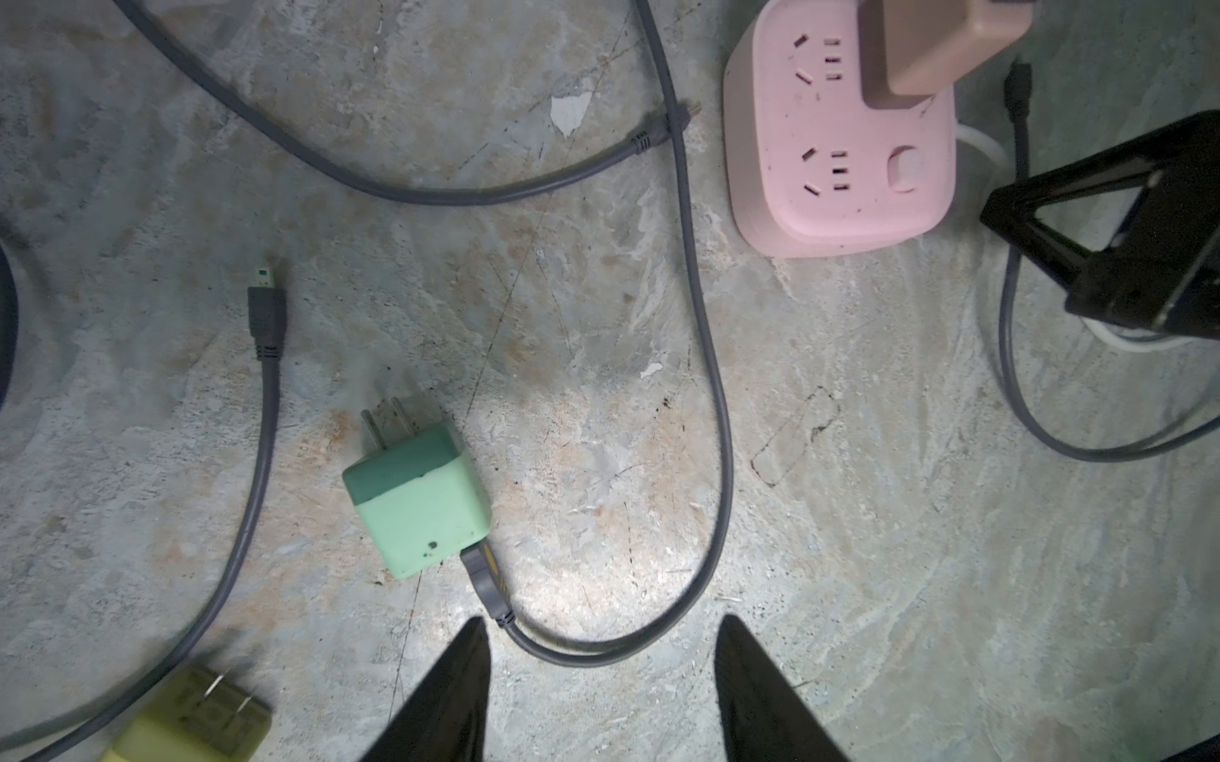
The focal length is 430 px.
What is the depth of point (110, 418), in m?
0.163
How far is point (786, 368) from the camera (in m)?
0.213
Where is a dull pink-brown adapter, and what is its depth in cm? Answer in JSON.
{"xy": [936, 47], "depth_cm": 14.9}
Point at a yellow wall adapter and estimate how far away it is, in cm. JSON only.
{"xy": [191, 726], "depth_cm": 15.5}
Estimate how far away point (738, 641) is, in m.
0.083
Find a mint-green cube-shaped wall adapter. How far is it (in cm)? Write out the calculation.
Pixel: (421, 507)
Edge pixels: (393, 444), (449, 555)
Size in pixels = √((449 − 393)² + (555 − 444)²) = 124 px
Physical size ≈ 4.5 cm
Depth = focal length × physical size ÷ size in pixels = 430 × 4.5 ÷ 124 = 15.6 cm
